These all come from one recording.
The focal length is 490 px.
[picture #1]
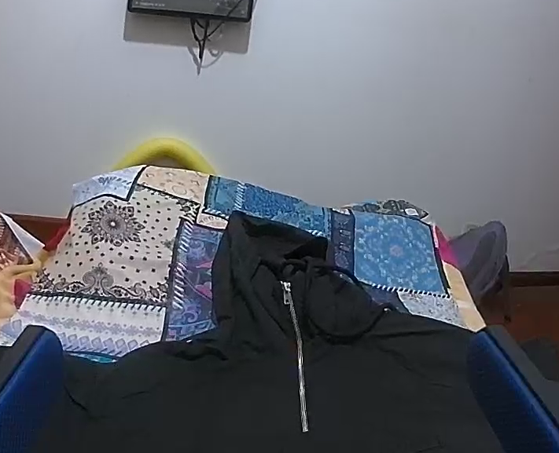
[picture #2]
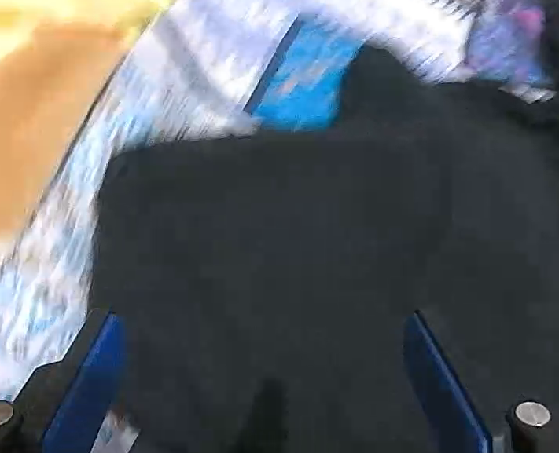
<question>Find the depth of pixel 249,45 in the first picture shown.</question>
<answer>around 5.0 ft</answer>
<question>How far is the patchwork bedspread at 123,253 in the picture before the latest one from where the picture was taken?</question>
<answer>around 2.4 ft</answer>
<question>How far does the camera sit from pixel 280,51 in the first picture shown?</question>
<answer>around 5.1 ft</answer>
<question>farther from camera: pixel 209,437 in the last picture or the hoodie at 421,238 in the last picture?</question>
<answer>the hoodie at 421,238 in the last picture</answer>
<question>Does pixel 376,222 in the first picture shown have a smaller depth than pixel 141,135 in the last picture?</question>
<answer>no</answer>
